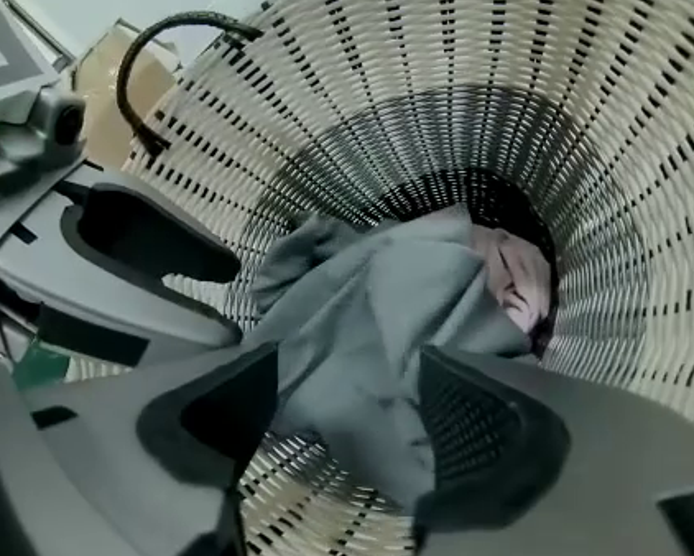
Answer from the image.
If you measured from the camera, would point (206, 272) or point (263, 163) be closer? Reply in plain English.
Point (206, 272), it seems.
What's the as-the-crow-flies distance from point (336, 51) to point (185, 239) in millimeters? Reply in plain English.
That's roughly 195 millimetres.
farther from camera: point (433, 189) than point (336, 51)? Return a boolean.
true
Find the depth of point (185, 239). Answer in millimeters. Reply in plain English.
Roughly 123 millimetres.
camera to point (278, 58) distance pls
Answer in millimeters. Reply in plain English.
Approximately 153 millimetres.
How far off is point (166, 109) from whoever took this picture in millimeters? Reply in plain English.
Depth: 143 millimetres.
